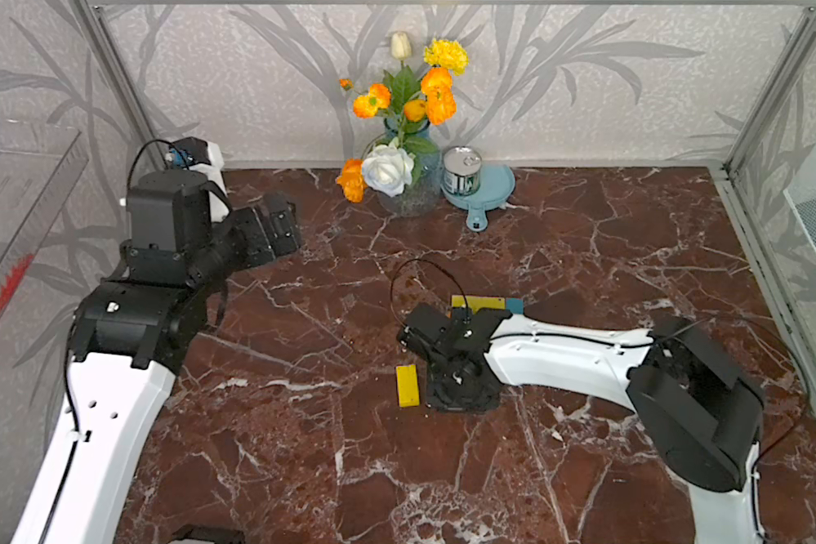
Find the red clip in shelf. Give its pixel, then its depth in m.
(12, 282), 0.668 m
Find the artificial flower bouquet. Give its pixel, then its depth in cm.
(421, 91), 78.6 cm
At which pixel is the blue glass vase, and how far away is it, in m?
(405, 136), 1.016 m
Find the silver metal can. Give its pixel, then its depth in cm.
(461, 162), 116.3 cm
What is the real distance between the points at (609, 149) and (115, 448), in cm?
107.8
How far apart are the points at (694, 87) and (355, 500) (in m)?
0.93
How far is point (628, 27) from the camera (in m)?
1.04
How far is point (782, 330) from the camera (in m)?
1.01
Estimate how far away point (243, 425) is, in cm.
89.4
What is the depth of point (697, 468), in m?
0.51
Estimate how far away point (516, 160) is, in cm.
127.3
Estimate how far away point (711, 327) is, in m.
1.00
